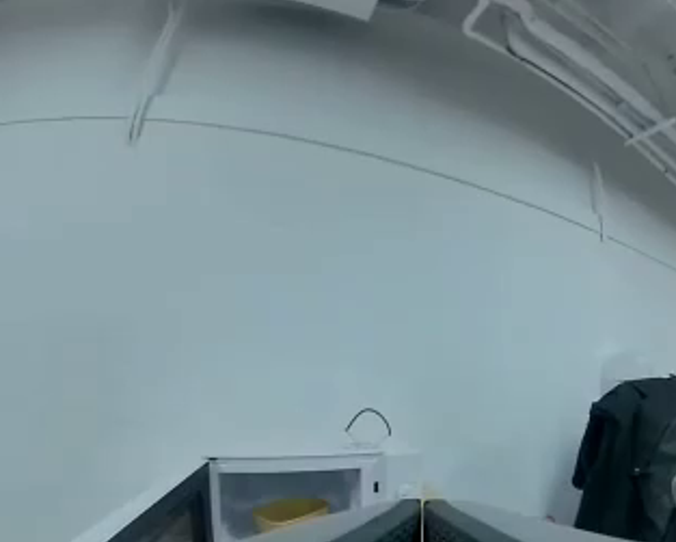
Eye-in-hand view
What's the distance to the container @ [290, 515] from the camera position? about 0.62 meters
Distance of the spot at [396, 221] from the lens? about 1.37 meters
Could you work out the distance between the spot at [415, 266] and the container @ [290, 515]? about 1.01 meters
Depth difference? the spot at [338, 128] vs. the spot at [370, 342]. about 0.24 meters
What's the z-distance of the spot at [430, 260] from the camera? about 1.35 meters
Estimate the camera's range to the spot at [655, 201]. about 2.07 meters
